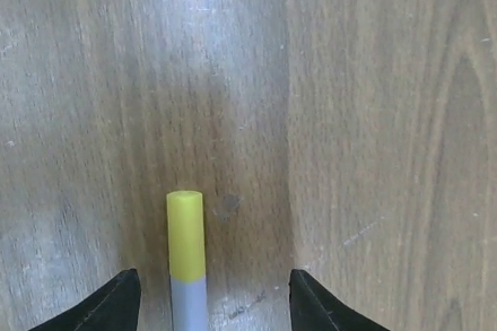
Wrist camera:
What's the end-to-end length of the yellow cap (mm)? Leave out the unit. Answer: 32
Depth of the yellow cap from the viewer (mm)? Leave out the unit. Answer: 153
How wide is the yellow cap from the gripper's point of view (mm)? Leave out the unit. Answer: 12
